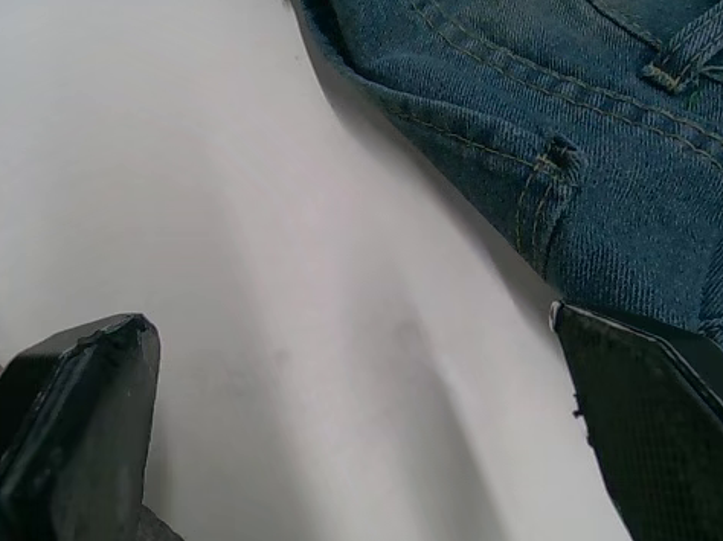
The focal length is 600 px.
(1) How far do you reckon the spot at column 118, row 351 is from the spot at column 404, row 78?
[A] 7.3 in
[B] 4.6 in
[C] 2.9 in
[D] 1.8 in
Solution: [B]
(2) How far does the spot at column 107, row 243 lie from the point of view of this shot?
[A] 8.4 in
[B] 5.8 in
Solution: [B]
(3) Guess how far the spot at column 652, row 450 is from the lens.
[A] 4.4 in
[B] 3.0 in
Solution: [B]
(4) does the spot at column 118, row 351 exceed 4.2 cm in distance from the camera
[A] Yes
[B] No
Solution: [A]
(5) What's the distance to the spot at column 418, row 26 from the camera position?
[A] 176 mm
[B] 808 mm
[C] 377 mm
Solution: [A]
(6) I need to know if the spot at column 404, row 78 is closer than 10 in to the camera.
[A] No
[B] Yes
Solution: [B]
